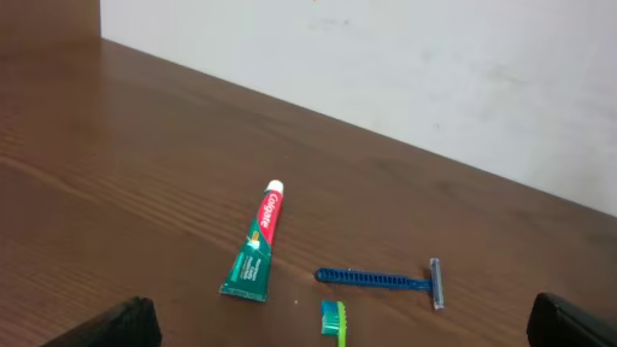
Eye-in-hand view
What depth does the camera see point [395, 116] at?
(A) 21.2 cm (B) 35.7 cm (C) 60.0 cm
(C)
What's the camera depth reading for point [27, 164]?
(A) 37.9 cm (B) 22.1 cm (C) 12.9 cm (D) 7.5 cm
(A)
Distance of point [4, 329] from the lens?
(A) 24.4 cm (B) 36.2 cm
(A)
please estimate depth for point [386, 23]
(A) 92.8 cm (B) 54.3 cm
(B)
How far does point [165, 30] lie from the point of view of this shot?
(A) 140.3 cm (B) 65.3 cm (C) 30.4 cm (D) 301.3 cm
(B)
